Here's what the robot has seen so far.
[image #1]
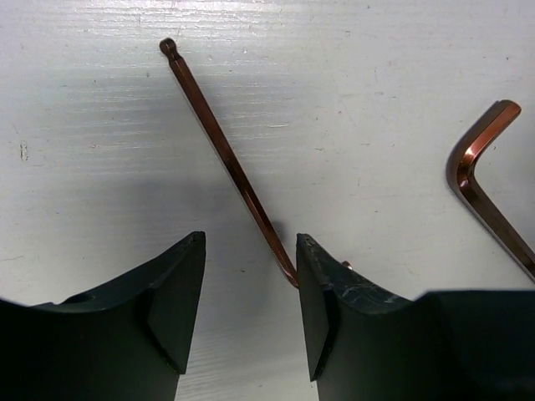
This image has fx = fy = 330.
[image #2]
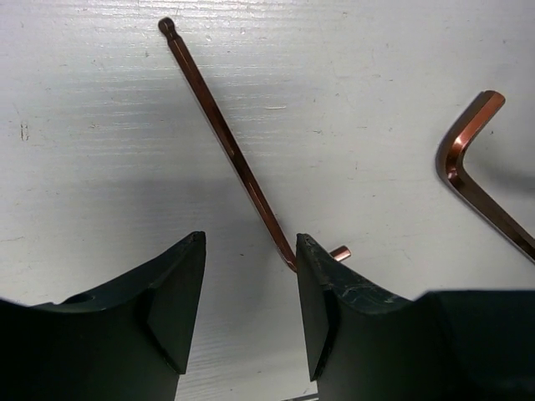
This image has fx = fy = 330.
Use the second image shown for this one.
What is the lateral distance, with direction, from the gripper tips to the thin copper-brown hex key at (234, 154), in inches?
0.3 inches to the left
